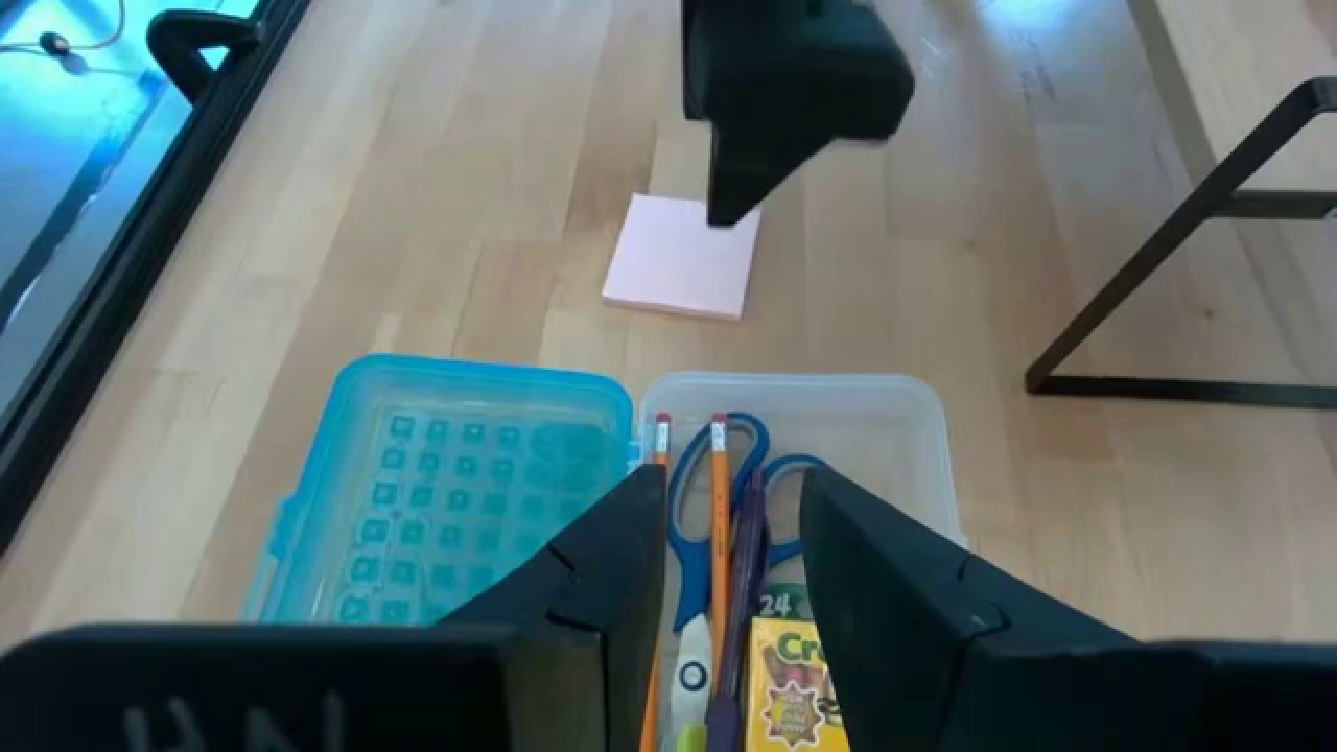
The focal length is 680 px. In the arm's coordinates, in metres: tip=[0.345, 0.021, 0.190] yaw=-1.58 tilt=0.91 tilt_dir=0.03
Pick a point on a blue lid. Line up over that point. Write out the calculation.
Blue lid: pixel (466, 450)
Spot straight below the gripper: (727, 674)
Offset right in the picture ~ -0.119 m
Offset up in the picture ~ 0.103 m
Picture right, in the arm's axes = (cos(yaw), sin(yaw)) = (cos(-1.58), sin(-1.58)) = (-0.009, -1.000)
Picture up, in the arm's axes = (-sin(yaw), cos(yaw)) = (1.000, -0.009)
Move = offset right * picture right + offset up * picture up = -0.119 * (-0.009, -1.000) + 0.103 * (1.000, -0.009) = (0.104, 0.118) m
Goal = tip + move = (0.345, 0.021) + (0.104, 0.118) = (0.449, 0.139) m
Distance to move = sqrt(0.104**2 + 0.118**2) = 0.157 m
Lined up before moving (within 0.02 m)? 0.157 >= 0.02, so no
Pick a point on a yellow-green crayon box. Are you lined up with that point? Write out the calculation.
Yellow-green crayon box: pixel (796, 721)
Spot straight below the gripper: (727, 674)
Offset right in the picture ~ 0.024 m
Offset up in the picture ~ -0.017 m
Picture right, in the arm's axes = (cos(yaw), sin(yaw)) = (cos(-1.58), sin(-1.58)) = (-0.009, -1.000)
Picture up, in the arm's axes = (-sin(yaw), cos(yaw)) = (1.000, -0.009)
Move = offset right * picture right + offset up * picture up = 0.024 * (-0.009, -1.000) + (-0.017) * (1.000, -0.009) = (-0.017, -0.024) m
Goal = tip + move = (0.345, 0.021) + (-0.017, -0.024) = (0.328, -0.003) m
Distance to move = sqrt((-0.017)**2 + (-0.024)**2) = 0.029 m
Lined up (within 0.02 m)? 0.029 >= 0.02, so no
